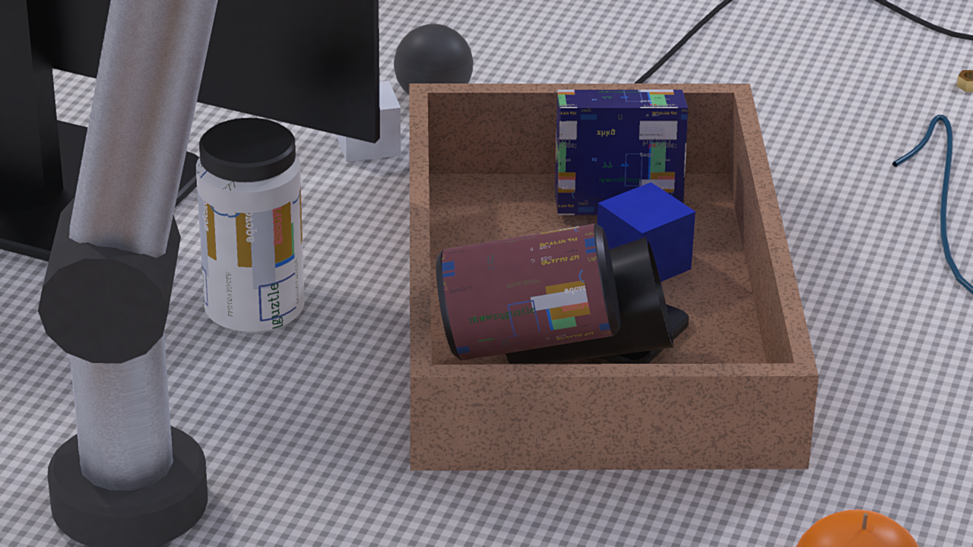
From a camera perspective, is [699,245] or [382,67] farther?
[382,67]

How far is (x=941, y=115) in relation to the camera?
78.98 inches

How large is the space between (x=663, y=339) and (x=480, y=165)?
1.009 ft

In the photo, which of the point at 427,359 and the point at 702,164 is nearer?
the point at 427,359

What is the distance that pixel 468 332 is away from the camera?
1601mm

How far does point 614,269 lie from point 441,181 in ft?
0.93

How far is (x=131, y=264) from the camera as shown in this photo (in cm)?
143.6

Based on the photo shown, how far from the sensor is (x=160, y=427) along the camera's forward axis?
1.53 metres

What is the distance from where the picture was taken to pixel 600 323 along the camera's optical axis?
62.94 inches

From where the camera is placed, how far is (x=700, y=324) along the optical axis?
175.8cm

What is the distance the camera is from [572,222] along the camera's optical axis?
186.7 centimetres

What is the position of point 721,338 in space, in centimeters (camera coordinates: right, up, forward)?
(16.4, -4.5, 174.3)

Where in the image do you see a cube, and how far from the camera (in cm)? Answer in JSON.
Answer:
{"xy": [652, 222], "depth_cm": 177.5}

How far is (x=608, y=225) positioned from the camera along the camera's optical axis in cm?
179.5

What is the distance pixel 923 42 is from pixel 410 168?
0.55 meters

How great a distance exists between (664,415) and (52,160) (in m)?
0.54

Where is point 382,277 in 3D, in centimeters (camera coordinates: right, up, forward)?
(-7.5, -0.3, 180.6)

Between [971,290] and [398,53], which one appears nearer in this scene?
[971,290]
